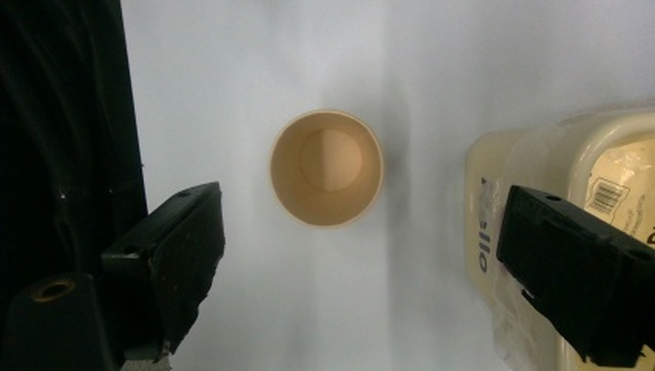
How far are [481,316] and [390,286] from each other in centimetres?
8.7

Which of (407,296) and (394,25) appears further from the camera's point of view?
(407,296)

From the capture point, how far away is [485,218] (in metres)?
0.236

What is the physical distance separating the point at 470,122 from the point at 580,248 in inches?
8.99

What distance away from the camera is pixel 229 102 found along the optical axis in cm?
28.6

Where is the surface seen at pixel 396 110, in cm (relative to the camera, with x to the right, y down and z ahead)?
(5.8, -6.2, 27.9)

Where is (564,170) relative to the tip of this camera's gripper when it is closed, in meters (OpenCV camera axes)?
(0.093, -0.013, 0.031)

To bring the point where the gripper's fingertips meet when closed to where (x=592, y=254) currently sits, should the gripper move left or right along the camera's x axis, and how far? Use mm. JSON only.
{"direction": "right", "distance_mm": 44}

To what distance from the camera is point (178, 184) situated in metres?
0.301

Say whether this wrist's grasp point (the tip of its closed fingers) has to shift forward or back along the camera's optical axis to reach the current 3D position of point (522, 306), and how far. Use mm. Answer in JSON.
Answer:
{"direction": "forward", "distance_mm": 69}

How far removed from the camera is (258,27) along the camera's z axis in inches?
10.80

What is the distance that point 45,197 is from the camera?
0.841 ft

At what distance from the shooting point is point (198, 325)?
1.058 feet

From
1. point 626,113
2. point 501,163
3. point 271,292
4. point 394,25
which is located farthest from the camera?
point 271,292

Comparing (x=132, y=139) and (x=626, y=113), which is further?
(x=132, y=139)

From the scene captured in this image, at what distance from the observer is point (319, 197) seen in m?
0.273

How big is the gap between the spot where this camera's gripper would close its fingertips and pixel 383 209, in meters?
0.186

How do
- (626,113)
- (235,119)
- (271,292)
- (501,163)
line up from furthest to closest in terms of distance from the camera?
1. (271,292)
2. (235,119)
3. (501,163)
4. (626,113)

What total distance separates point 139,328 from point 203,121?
9.92 inches

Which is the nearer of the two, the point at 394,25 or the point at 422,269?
the point at 394,25

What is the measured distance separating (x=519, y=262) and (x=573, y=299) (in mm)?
18

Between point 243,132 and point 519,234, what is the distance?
0.243m

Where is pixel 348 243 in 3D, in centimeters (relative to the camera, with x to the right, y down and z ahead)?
(1.9, 5.2, 30.0)

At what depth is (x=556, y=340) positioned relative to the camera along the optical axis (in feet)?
0.482

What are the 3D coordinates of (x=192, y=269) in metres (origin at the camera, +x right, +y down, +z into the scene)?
(-0.030, 0.019, 0.075)

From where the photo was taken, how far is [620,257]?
0.197 ft

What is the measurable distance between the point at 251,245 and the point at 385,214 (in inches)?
4.89
